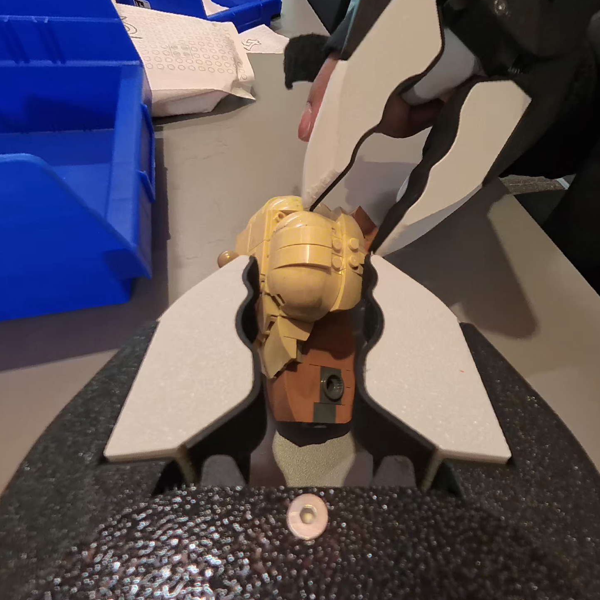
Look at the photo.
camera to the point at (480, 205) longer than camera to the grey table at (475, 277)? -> yep
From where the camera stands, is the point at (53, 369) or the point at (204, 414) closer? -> point at (204, 414)
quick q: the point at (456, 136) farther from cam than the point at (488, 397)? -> yep
